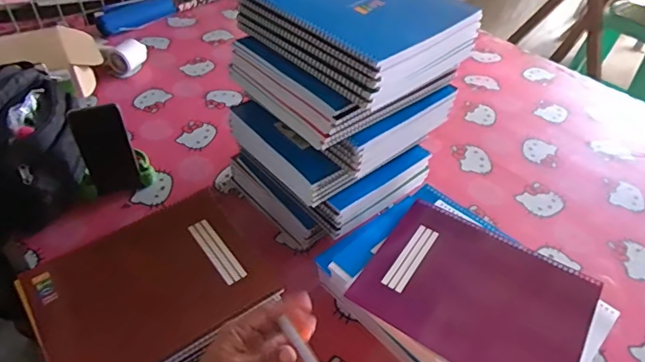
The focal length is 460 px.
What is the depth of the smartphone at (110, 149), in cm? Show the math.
Edges: (90, 107), (120, 191)
Physical size parallel to the image plane: about 14.5 cm
Size in the image = sqrt((120 - 90)^2 + (191 - 107)^2) = 89 px
Distance from the camera = focal length * physical size / size in the image = 460 * 14.5 / 89 = 74.9 cm
